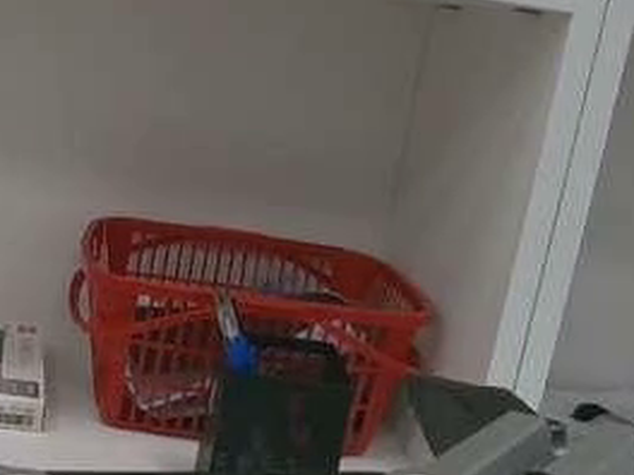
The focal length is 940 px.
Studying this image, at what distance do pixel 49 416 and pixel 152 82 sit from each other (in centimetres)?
27.2

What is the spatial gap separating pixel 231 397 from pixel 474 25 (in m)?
0.333

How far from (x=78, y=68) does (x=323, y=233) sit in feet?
0.799

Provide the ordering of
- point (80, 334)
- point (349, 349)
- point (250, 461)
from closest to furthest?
point (250, 461) < point (349, 349) < point (80, 334)

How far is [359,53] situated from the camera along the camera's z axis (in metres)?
0.765

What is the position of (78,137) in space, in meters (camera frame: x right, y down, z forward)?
(-0.190, -0.079, 0.730)

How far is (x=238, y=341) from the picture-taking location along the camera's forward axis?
495 mm

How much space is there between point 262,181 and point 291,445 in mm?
306

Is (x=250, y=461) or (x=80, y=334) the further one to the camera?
(x=80, y=334)

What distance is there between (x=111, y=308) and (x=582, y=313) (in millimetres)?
446

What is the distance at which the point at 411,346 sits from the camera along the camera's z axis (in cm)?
71.2

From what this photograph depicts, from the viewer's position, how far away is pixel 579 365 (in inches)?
34.77

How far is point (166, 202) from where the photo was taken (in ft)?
2.496

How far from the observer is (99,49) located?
717mm

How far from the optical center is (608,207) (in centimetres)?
84.8

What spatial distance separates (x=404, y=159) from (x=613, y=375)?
0.921ft

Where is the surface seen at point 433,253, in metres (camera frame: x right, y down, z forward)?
(0.080, 0.010, 0.705)

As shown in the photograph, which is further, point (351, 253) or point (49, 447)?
point (351, 253)

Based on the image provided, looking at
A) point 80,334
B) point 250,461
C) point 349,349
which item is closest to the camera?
point 250,461

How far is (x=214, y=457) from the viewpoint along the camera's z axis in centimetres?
51.0

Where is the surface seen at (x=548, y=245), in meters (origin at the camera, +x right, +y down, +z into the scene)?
(0.131, 0.004, 0.583)

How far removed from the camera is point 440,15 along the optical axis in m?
0.748

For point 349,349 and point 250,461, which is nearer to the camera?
point 250,461
